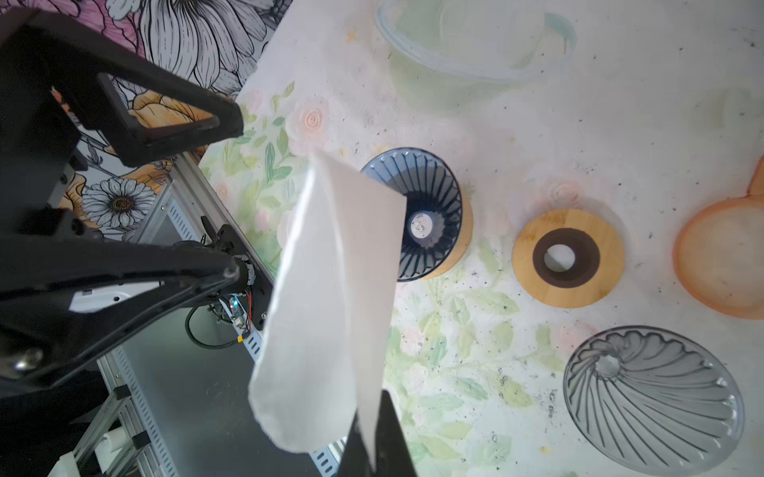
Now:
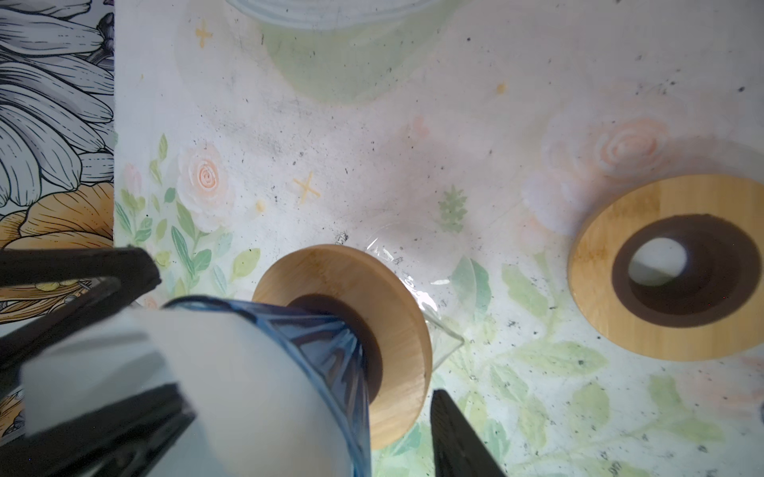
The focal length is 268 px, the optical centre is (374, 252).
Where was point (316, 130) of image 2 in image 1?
[400, 120]
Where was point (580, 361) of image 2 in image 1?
[505, 307]
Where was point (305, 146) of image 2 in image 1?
[389, 126]
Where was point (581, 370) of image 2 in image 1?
[503, 312]
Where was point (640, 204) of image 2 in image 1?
[557, 217]
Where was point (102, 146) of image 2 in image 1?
[236, 69]
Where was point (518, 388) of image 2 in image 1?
[464, 315]
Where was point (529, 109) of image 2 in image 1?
[523, 155]
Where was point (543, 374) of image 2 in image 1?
[482, 310]
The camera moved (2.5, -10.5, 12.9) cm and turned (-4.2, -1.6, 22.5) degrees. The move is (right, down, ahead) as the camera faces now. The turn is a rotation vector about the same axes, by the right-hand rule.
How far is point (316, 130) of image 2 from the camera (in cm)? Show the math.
Match in image 1: (400, 120)
Lens distortion: small, but non-square pixels can throw off triangulation
Estimated depth: about 24.5 cm
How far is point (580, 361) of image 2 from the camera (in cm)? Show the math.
Match in image 1: (505, 307)
Lens distortion: small
Without the rotation = (505, 307) rotated by (4.2, 1.6, -22.5) degrees = (521, 232)
Disparity in y = 232 - 361 = -129 px
Pixels from centre = 232 - 252 = -20 px
Depth = (focal length * move down - pixels from centre * move ahead) / disparity = (268 * (-10.5) - (-20) * 12.9) / (-129) = (-2814 - (-258)) / (-129) = -2556 / (-129) = 19.8 cm
